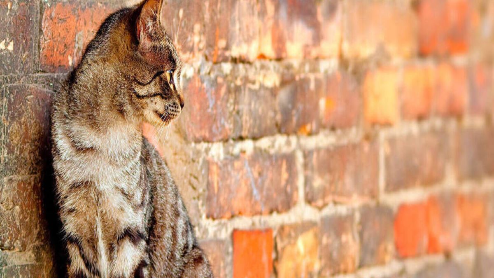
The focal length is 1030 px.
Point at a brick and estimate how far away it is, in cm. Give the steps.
Location: (251, 185)
Endpoints: (207, 195), (296, 176)
Apparent span = sqrt((296 - 207)^2 + (195 - 176)^2) = 91 px
True span: about 10.9 cm
Depth = focal length * true span / apparent span = 1030 * 10.9 / 91 = 123.4 cm
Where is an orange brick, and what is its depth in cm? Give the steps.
Location: (441, 223)
Endpoints: (441, 194), (441, 252)
Apparent span = 252 - 194 = 58 px
True span: about 8.6 cm
Depth = focal length * true span / apparent span = 1030 * 8.6 / 58 = 152.7 cm
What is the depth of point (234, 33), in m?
1.219
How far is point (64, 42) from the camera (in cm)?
106.7
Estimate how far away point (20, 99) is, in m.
1.041
